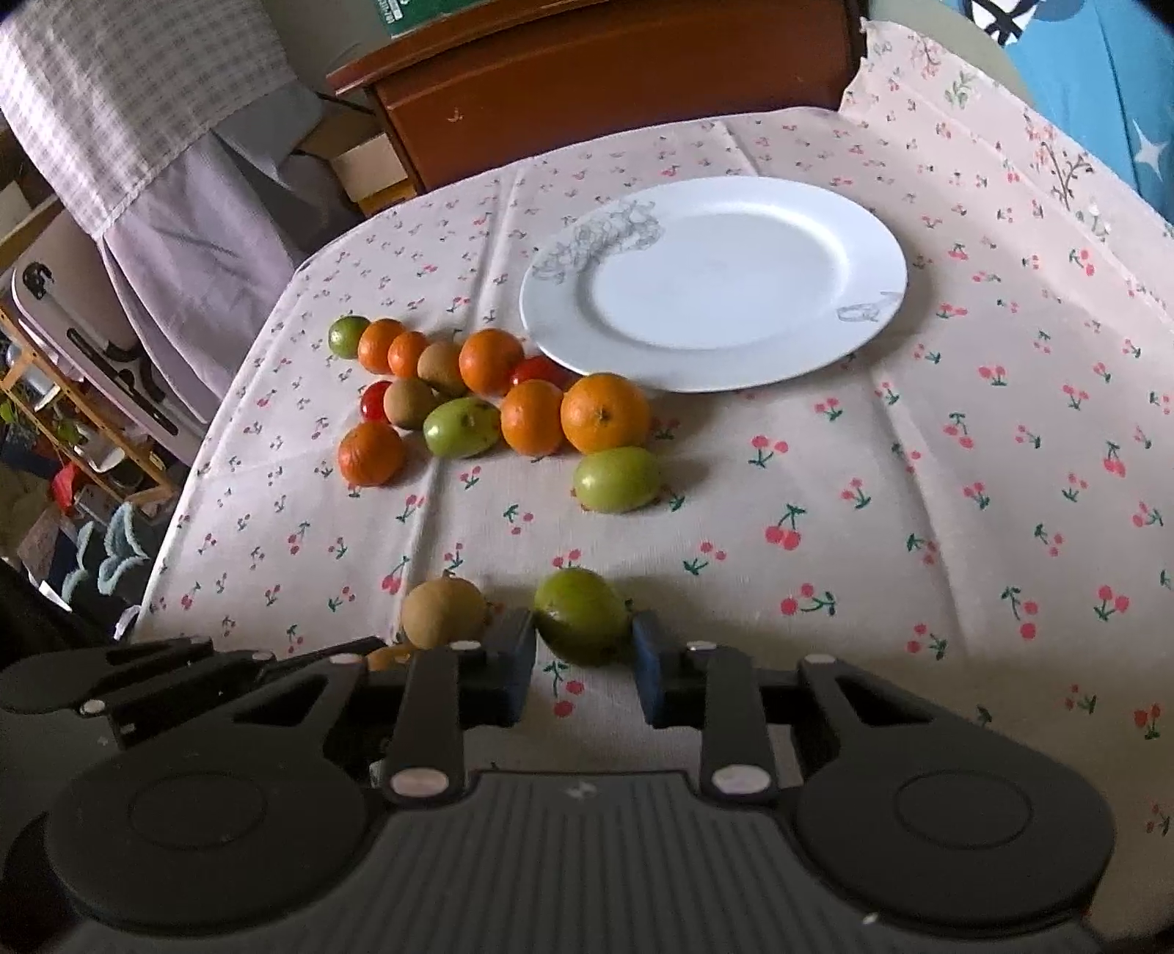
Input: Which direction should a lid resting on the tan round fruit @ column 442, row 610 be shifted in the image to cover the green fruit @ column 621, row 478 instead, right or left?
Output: Right.
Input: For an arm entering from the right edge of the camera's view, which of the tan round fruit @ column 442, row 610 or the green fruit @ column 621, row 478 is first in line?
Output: The green fruit.
